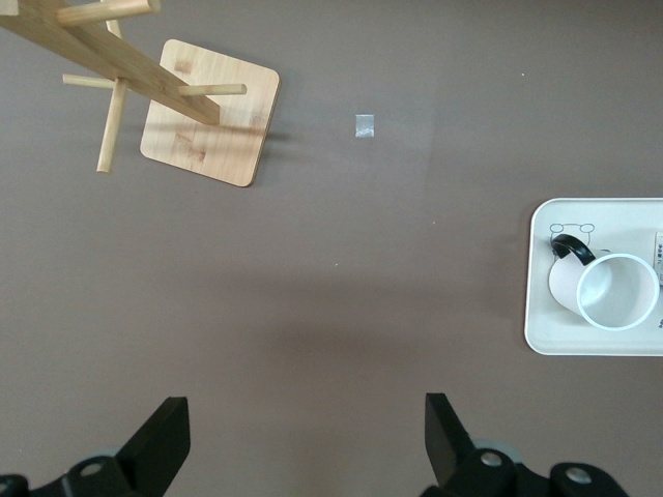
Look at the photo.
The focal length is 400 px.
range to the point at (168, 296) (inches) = 22.9
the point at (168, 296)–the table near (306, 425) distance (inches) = 10.9
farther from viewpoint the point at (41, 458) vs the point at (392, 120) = point at (41, 458)
